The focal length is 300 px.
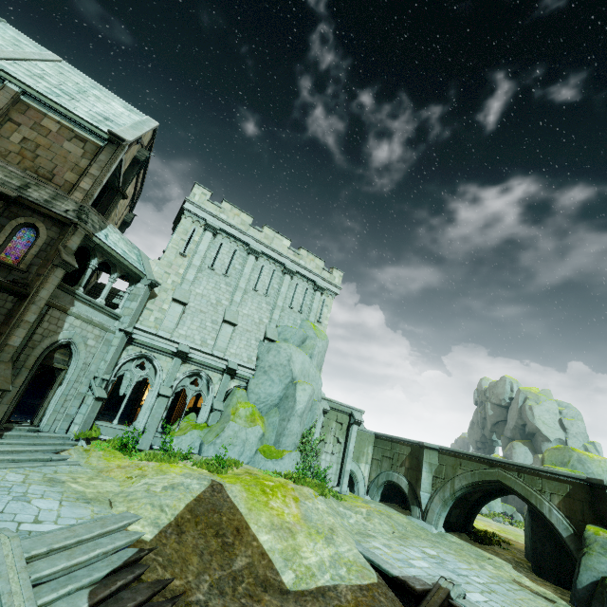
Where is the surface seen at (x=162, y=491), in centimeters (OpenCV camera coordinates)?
(-504, 674, 1087)

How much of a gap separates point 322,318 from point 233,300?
7.90 m

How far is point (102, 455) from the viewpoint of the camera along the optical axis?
45.5 feet

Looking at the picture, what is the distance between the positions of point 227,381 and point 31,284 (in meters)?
10.9

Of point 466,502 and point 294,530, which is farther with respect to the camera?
point 466,502

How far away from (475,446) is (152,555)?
7206 centimetres

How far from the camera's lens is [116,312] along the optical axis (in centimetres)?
1617

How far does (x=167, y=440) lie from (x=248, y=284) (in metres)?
11.0

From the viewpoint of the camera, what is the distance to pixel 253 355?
20844mm

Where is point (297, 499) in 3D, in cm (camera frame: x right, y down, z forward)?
(-28, 889, 1377)

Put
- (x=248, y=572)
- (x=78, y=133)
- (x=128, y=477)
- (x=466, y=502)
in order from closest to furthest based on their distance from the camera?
1. (x=248, y=572)
2. (x=128, y=477)
3. (x=78, y=133)
4. (x=466, y=502)

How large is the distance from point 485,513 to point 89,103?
159 feet

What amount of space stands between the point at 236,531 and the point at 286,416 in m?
8.38

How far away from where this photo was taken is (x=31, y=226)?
504 inches

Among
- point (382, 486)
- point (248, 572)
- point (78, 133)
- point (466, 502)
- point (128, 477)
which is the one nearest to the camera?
point (248, 572)

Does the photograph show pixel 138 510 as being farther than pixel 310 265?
No

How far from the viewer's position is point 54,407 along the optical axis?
13.6m

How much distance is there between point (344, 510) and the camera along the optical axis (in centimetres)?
1588

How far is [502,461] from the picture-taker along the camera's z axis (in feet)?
57.3

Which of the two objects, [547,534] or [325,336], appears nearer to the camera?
[547,534]

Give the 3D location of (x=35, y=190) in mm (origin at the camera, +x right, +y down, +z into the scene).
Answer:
(-11863, -5018, 13438)

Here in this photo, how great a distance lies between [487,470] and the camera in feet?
58.5

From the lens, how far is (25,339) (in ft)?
39.8
